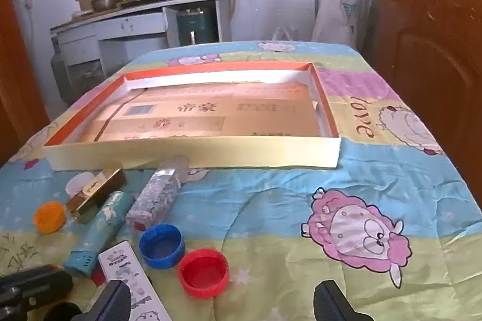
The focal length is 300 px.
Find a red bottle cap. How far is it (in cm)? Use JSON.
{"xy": [204, 270], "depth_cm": 18.5}
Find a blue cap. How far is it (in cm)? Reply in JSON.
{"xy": [161, 245], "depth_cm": 20.1}
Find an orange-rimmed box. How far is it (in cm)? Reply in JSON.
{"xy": [239, 87], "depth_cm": 39.4}
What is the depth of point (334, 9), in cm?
119.6
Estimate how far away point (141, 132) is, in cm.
32.4
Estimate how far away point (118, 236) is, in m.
0.217
